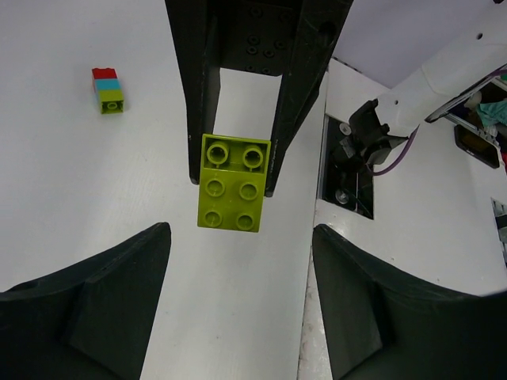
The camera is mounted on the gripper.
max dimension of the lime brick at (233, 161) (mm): 45
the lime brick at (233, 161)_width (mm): 31
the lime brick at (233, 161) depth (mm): 147
